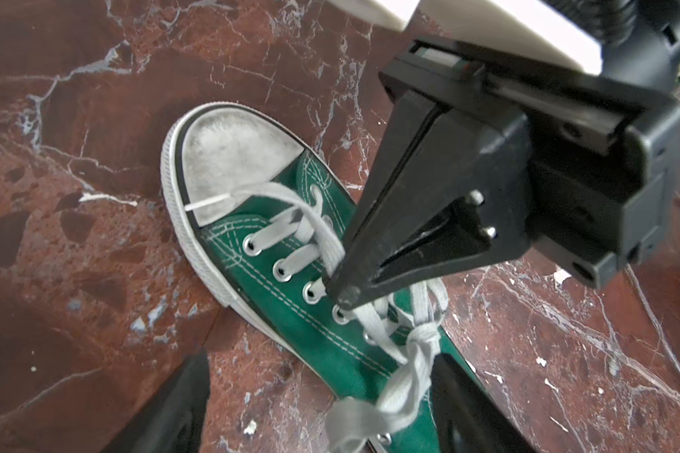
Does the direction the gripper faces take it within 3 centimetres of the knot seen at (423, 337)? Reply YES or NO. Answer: NO.
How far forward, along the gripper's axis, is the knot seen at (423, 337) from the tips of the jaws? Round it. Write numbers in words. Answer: Four centimetres.
